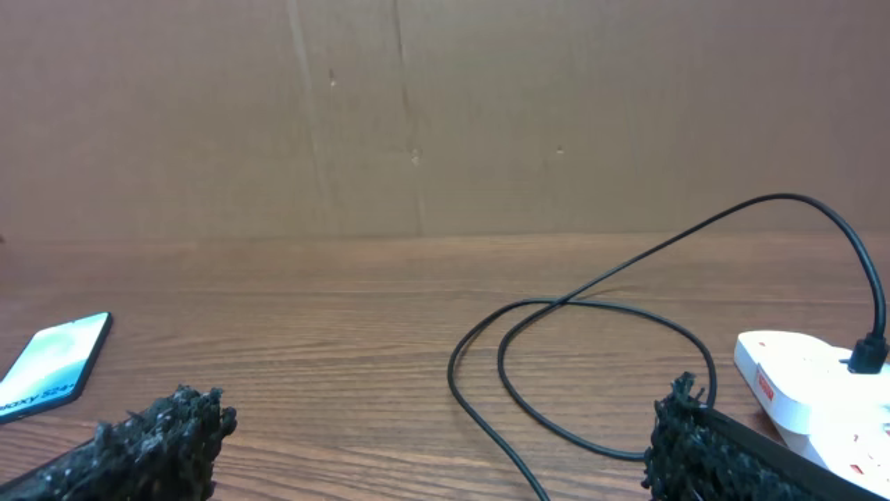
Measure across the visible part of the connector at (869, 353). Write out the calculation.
Physical size ≈ 2.2 cm
Endpoints: (863, 373), (875, 337)
Apparent size = √((875 - 863)² + (373 - 337)²) = 38 px
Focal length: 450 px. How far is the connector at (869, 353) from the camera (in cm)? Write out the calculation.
Distance from the camera = focal length × physical size / apparent size = 450 × 2.2 / 38 = 26.1 cm
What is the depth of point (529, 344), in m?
0.414
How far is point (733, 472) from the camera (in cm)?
7.1
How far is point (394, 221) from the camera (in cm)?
67.0
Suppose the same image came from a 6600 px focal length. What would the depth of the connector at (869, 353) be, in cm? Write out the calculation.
Distance from the camera = focal length × physical size / apparent size = 6600 × 2.2 / 38 = 382.1 cm
